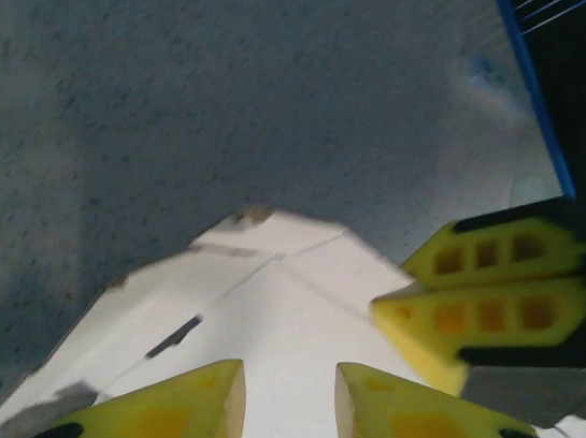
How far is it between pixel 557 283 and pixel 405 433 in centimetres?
7.3

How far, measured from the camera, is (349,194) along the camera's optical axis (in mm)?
341

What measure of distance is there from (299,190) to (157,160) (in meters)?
0.106

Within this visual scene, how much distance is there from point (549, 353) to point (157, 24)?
10.80 inches

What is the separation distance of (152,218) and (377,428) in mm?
206

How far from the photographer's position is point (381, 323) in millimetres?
143

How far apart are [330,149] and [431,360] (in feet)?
0.772

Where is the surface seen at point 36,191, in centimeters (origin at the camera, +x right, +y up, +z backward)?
(-13.1, 1.4, -21.0)

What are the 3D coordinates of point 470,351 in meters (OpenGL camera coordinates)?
(0.049, -0.037, -0.116)

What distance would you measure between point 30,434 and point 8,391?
0.023 meters

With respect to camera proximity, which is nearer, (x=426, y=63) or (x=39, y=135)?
(x=39, y=135)

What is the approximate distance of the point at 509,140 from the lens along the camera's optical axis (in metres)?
0.519

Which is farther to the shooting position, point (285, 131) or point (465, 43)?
point (465, 43)

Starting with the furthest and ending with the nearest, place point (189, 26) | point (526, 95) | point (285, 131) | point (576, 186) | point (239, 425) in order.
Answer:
1. point (576, 186)
2. point (526, 95)
3. point (285, 131)
4. point (189, 26)
5. point (239, 425)

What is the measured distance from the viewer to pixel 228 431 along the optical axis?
2.90 inches

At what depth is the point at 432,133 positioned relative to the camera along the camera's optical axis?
426 mm

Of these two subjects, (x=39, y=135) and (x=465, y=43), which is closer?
(x=39, y=135)

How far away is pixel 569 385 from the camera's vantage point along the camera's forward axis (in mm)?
108

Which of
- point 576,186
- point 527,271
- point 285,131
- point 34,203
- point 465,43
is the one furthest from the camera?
point 576,186

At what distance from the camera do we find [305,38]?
34.5 cm

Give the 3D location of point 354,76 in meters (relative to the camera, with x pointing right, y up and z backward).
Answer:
(0.054, 0.125, -0.371)

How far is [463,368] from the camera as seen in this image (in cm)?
11.5

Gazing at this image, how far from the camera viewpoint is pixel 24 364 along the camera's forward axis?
193 millimetres
